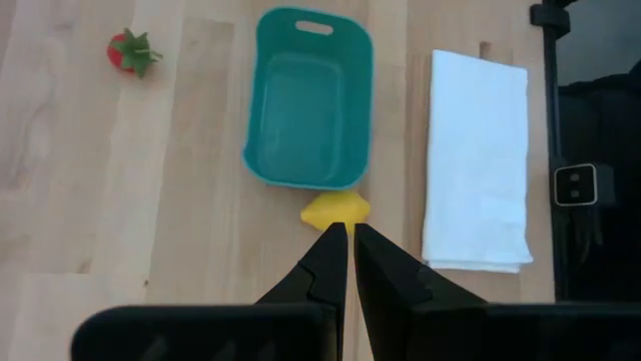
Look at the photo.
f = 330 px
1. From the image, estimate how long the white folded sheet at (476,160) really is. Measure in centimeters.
23.4
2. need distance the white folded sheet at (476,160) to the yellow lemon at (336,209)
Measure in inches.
6.8
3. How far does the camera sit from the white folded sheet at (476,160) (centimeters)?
34.6
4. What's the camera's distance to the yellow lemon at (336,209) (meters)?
0.277
